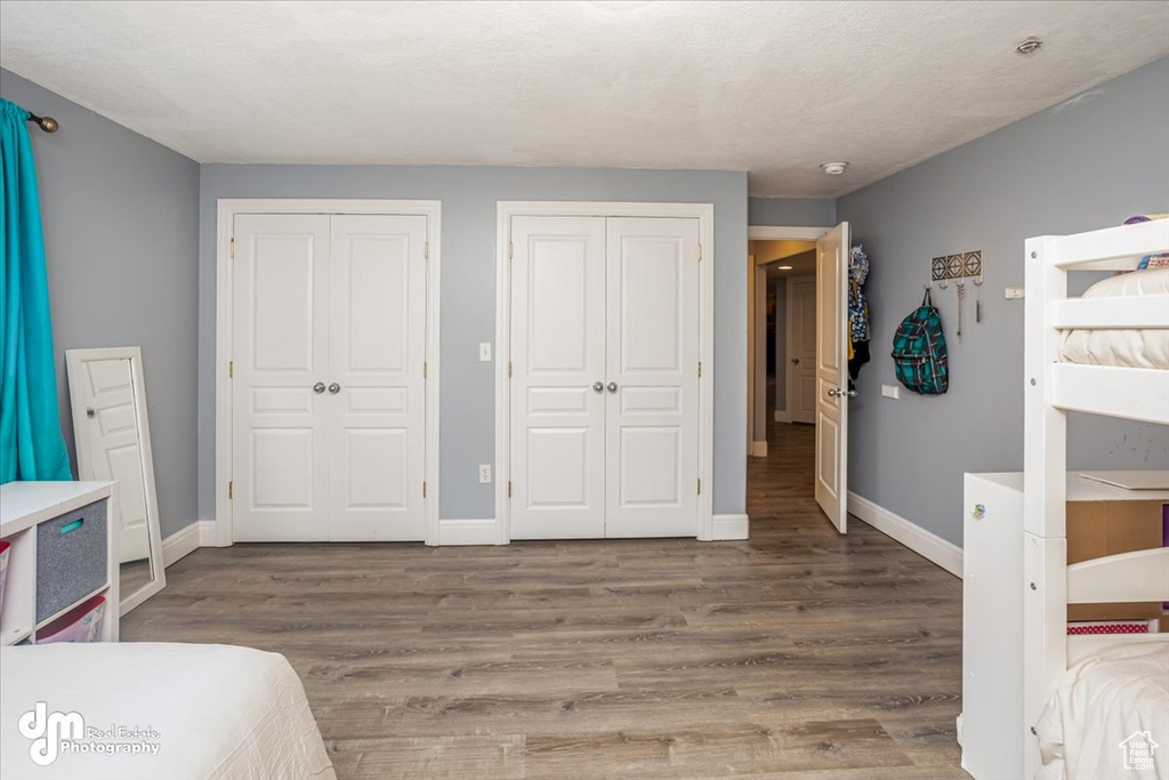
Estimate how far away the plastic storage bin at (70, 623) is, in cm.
244.5
